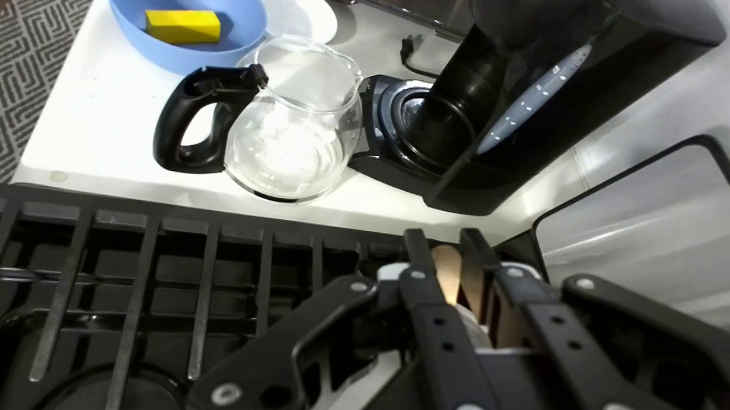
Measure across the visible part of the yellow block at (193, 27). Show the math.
Real size ≈ 8.5 cm
Edge pixels: (146, 27), (220, 27)
Size in pixels = 220 − 146 = 74 px
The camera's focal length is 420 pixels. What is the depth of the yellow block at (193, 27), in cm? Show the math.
Depth = focal length × real size / size in pixels = 420 × 8.5 / 74 = 48.2 cm
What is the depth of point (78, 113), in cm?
43.1
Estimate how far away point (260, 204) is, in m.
0.456
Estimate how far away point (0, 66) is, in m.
1.386
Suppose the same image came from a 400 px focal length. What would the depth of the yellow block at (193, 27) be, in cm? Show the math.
Depth = focal length × real size / size in pixels = 400 × 8.5 / 74 = 45.9 cm
